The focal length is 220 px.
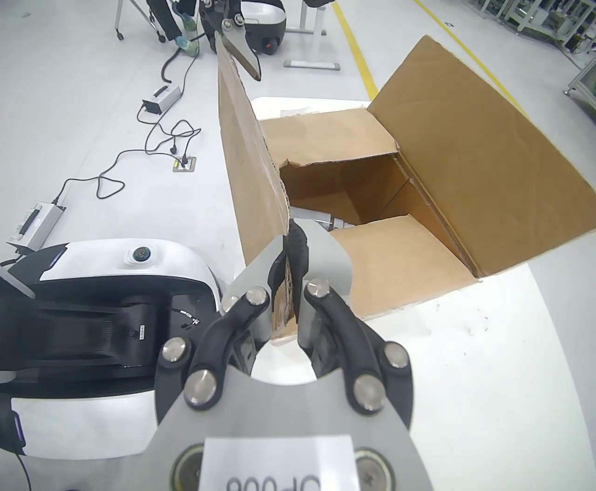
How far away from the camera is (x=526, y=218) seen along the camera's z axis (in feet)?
0.615

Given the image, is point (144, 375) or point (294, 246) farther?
point (144, 375)

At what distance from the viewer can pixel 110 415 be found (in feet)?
1.579

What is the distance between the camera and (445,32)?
2445 mm

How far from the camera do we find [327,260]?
3.79 inches

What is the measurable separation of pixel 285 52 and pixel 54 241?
2.199m

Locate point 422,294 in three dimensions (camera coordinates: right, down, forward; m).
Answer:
(0.142, 0.057, 0.227)

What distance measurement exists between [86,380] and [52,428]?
0.124 metres

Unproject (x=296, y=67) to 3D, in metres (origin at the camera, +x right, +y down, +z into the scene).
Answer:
(0.085, -1.444, 1.795)

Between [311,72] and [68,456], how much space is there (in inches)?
94.98

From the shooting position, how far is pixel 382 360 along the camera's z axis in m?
0.067

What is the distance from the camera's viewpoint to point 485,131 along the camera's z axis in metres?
0.219

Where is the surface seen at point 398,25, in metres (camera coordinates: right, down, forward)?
(1.338, -2.547, 2.400)

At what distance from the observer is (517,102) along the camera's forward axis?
1.840 m

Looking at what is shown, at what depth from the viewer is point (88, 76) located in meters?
1.612

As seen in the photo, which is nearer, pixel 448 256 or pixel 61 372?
pixel 448 256

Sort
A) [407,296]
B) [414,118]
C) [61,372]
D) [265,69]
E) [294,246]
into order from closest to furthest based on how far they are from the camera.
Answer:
[294,246], [407,296], [414,118], [61,372], [265,69]

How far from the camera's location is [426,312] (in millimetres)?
372

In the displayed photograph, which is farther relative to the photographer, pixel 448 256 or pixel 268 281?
pixel 448 256

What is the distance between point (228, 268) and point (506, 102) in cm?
99.5

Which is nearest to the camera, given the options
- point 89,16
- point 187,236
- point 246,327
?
point 246,327

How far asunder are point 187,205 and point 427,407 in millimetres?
1182

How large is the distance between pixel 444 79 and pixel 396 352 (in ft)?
1.113
